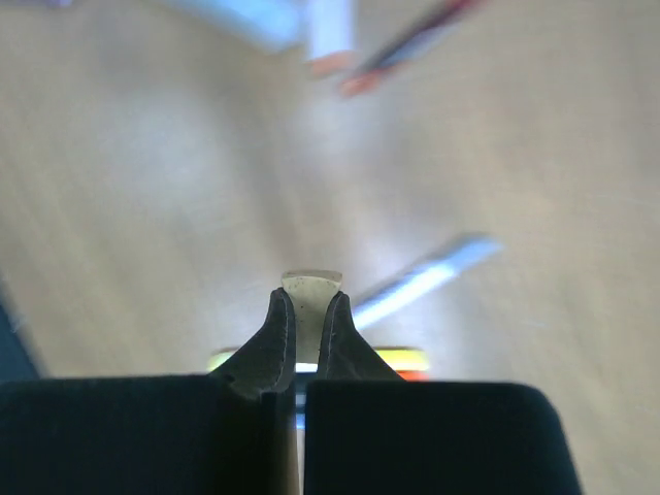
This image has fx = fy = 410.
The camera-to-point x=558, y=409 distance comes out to 27cm.
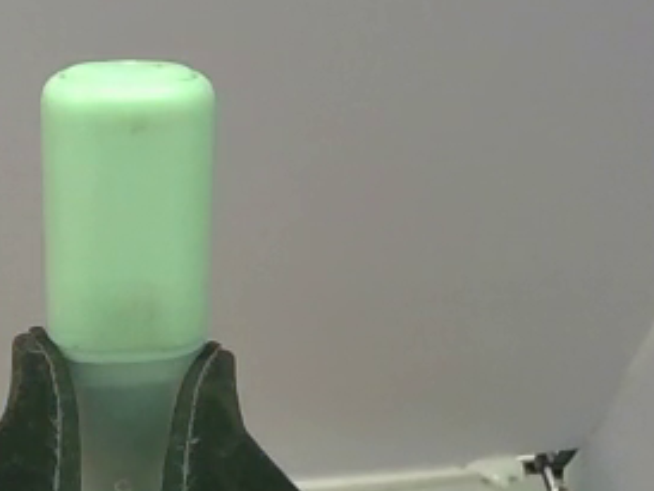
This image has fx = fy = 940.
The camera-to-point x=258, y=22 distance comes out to 29cm.
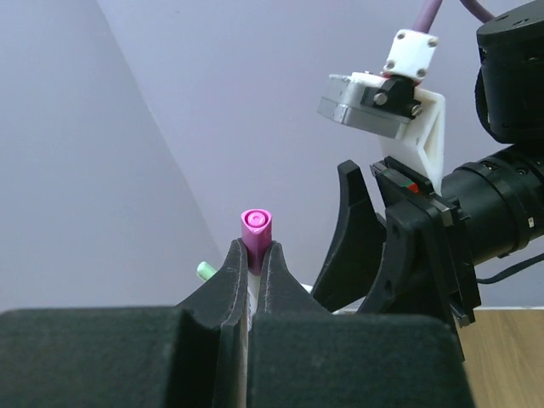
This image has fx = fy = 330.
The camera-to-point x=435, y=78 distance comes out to 48cm.
